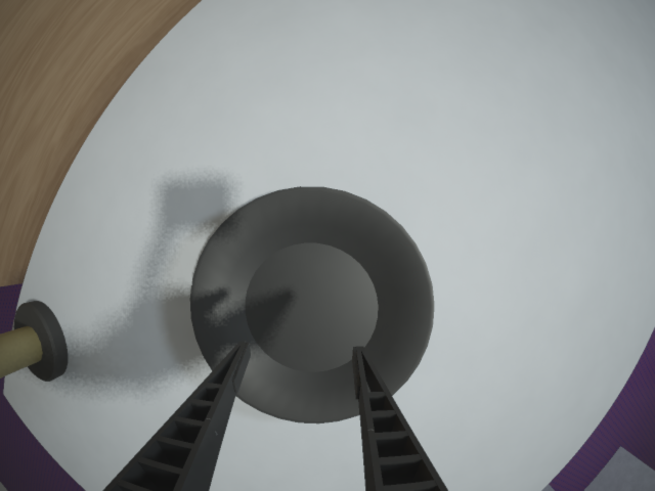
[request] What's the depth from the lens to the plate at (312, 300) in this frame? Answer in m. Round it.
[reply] 0.21 m
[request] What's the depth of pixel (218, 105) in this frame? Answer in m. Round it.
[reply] 0.21 m
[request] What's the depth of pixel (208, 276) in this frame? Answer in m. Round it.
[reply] 0.20 m
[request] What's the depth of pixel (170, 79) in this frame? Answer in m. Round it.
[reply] 0.22 m
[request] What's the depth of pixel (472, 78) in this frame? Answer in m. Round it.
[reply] 0.21 m
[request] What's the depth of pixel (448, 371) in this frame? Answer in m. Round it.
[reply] 0.22 m
